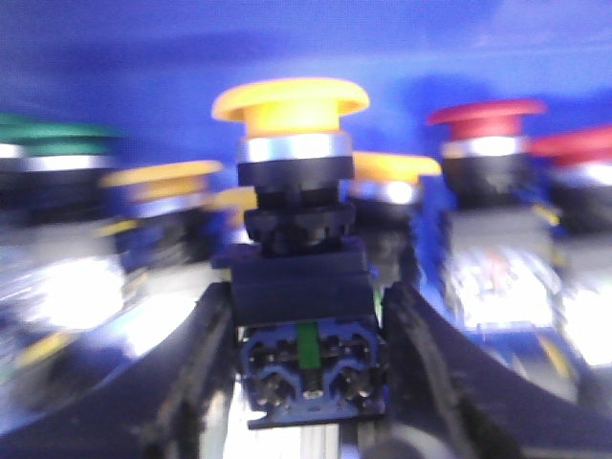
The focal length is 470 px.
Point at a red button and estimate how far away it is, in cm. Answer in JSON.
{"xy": [495, 117], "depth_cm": 16.0}
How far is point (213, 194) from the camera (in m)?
0.192
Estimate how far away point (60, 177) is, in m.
0.179
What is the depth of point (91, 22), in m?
0.153
